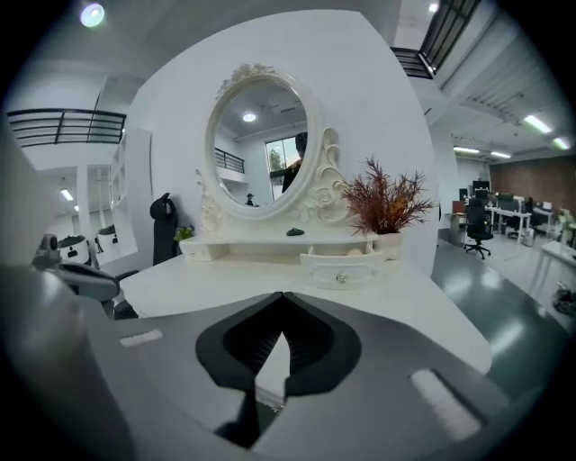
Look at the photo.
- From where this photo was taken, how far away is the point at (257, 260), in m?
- 0.480 metres or so.
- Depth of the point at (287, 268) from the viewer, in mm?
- Estimated at 396 millimetres.
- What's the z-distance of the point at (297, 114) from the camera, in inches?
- It's about 16.6 inches away.
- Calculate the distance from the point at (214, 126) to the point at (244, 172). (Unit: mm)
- 298 millimetres or so.
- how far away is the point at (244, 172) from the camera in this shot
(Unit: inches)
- It's 21.1 inches away.
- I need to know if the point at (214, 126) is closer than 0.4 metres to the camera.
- No.
